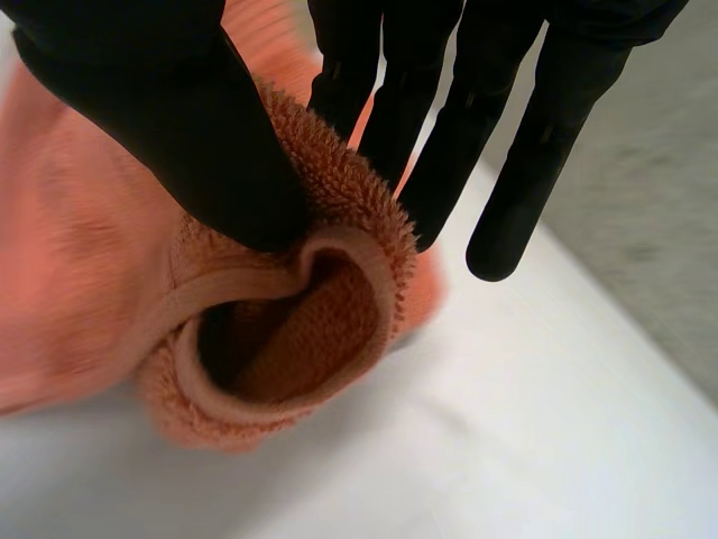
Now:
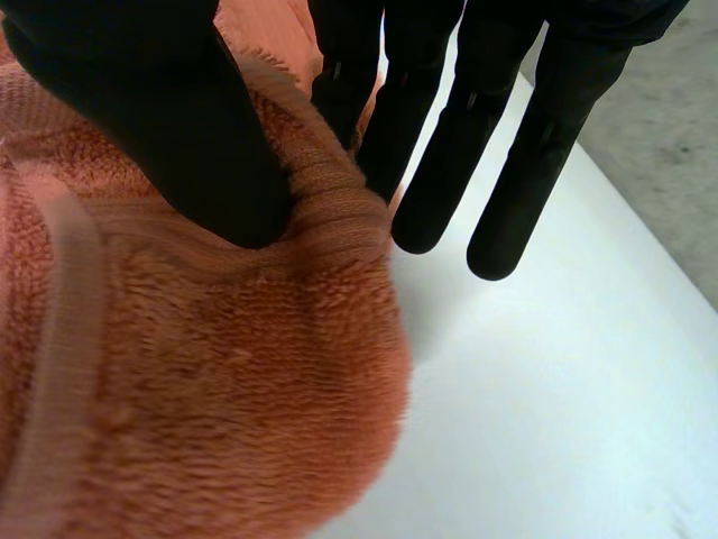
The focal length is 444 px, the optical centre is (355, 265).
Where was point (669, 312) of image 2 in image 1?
[651, 397]
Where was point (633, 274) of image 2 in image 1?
[619, 367]
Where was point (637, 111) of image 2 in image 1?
[594, 219]
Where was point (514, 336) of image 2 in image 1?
[559, 452]
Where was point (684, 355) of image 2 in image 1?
[672, 436]
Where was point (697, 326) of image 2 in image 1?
[673, 403]
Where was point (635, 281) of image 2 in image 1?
[622, 373]
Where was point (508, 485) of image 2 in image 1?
out of view
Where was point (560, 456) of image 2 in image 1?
out of view
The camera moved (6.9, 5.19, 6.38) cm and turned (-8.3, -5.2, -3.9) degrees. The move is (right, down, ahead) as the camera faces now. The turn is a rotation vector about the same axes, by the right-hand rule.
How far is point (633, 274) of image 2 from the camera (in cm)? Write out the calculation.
In image 1: (619, 367)
Lens distortion: small
Without the rotation = (619, 367) rotated by (8.3, 5.2, 3.9) degrees = (663, 325)
Parallax in y = 325 - 274 = 51 px
Pixels from centre = 325 - 265 = 60 px
Depth = (focal length × move down - pixels from centre × move ahead) / parallax = (444 × 5.19 - 60 × 6.38) / 51 = (2304.36 - 382.8) / 51 = 1921.56 / 51 = 37.7 cm
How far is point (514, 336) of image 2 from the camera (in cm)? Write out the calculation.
In image 1: (559, 452)
Lens distortion: small
Without the rotation = (559, 452) rotated by (8.3, 5.2, 3.9) degrees = (587, 401)
Parallax in x = 587 - 514 = 73 px
Pixels from centre = 587 - 355 = 232 px
Depth = (focal length × move right - pixels from centre × move ahead) / parallax = (444 × 6.9 - 232 × 6.38) / 73 = (3063.6 - 1480.16) / 73 = 1583.44 / 73 = 21.7 cm
